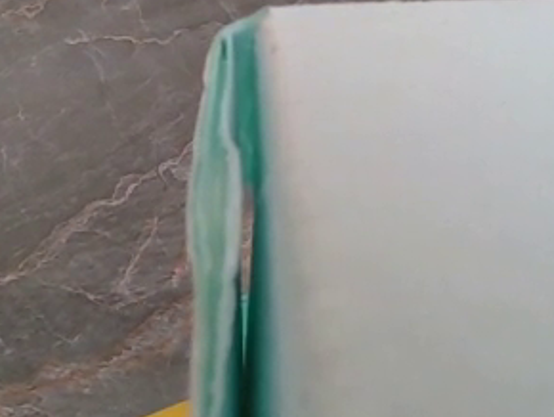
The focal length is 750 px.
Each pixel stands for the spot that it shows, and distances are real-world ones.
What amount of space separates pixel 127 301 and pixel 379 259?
12.9 centimetres

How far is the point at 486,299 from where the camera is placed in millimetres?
68

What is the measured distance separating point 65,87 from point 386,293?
0.548ft

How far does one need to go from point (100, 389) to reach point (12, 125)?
0.078m

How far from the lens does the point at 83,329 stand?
0.612 ft

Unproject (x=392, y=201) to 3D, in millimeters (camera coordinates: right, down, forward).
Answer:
(12, -1, 77)

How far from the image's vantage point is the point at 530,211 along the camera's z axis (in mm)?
76

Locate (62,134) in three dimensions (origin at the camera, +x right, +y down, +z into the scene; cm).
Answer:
(-6.0, -2.1, 20.8)

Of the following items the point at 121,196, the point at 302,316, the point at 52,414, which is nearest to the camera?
the point at 302,316

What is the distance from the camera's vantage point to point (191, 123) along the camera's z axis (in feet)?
0.705

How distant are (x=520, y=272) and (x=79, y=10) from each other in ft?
0.621

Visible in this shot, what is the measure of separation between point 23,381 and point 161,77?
0.093 m

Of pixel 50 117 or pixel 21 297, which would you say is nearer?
pixel 21 297

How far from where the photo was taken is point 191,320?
0.191 m

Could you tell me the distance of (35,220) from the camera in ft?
0.645

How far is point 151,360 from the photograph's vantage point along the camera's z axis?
186 millimetres

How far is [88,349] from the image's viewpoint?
0.606 ft

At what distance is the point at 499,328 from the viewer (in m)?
0.066

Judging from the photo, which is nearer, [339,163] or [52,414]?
[339,163]

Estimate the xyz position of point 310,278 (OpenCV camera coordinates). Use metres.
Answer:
(0.003, 0.007, 0.072)

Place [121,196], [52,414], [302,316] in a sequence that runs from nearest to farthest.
[302,316], [52,414], [121,196]

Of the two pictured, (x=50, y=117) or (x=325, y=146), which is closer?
(x=325, y=146)
